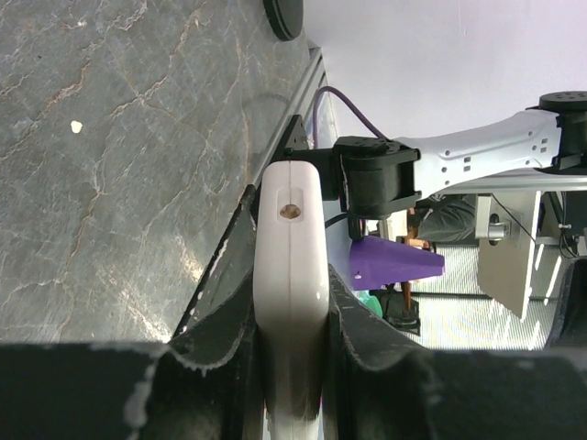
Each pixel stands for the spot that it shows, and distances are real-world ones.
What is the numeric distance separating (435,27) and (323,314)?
0.655 meters

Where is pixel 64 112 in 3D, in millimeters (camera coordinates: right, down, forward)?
(-115, -54, 198)

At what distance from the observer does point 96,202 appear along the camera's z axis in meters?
0.216

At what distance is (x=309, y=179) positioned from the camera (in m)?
0.107

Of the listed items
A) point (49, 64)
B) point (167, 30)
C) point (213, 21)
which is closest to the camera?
point (49, 64)

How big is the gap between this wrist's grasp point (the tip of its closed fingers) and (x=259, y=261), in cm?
6.1

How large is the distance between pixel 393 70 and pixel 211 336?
0.682m

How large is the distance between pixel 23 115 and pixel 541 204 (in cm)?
100.3

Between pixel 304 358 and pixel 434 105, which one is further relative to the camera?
pixel 434 105

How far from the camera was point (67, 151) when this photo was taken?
0.653ft

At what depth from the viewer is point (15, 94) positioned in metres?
0.174

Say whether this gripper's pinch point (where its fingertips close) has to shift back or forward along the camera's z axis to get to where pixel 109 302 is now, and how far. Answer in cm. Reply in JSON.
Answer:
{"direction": "forward", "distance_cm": 7.5}

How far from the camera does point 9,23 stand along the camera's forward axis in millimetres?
172

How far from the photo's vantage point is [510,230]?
0.964m

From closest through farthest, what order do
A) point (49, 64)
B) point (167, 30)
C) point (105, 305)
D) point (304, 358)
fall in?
point (304, 358), point (49, 64), point (105, 305), point (167, 30)

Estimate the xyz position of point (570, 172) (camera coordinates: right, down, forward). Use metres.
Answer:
(0.337, -0.058, 0.472)

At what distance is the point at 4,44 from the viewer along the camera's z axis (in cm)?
16.9

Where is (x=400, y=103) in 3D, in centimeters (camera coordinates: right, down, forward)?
(19.3, -21.2, 71.1)

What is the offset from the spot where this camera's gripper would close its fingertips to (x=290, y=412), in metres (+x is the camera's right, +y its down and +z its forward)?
(-0.001, 0.028, -0.052)

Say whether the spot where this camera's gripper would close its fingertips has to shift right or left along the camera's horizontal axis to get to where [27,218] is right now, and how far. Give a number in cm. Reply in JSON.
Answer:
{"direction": "left", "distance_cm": 12.0}

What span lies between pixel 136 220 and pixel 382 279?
717mm

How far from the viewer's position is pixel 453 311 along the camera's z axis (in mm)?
4501

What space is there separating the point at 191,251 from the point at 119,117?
4.41 inches

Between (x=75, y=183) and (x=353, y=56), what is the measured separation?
1.905 feet

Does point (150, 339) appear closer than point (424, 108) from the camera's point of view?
Yes

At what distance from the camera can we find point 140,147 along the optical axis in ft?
0.821

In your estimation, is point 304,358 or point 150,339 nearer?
point 304,358
